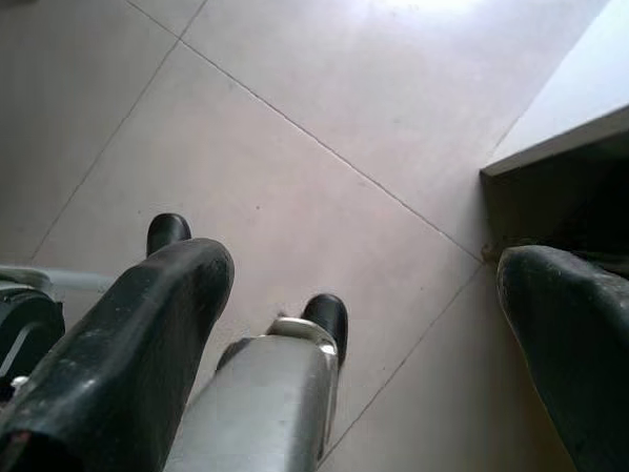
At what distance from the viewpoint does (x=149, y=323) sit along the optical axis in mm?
63

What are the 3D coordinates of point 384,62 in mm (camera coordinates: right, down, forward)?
(113, -280, 680)

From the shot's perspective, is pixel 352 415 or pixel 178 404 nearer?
pixel 178 404

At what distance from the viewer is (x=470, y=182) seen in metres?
0.676

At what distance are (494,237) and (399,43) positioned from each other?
1.135 feet

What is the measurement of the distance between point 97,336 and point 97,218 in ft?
2.429

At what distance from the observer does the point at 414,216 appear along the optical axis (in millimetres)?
687

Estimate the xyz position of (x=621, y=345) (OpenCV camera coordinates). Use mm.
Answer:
(46, 16, 63)

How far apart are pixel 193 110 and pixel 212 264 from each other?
670 millimetres

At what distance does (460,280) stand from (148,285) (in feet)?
2.189

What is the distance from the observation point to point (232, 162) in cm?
69.9

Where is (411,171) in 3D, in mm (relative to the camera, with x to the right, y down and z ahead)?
(157, -104, 684)

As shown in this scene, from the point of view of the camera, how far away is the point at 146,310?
6.4 cm

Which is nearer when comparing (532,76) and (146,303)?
(146,303)

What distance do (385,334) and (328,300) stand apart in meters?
0.112

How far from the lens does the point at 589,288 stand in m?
0.072

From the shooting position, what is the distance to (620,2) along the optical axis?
623mm

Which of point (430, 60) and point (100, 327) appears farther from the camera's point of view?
point (430, 60)

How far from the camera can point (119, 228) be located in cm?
71.4

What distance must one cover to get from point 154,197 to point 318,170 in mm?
278

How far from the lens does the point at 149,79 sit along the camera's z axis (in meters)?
0.705
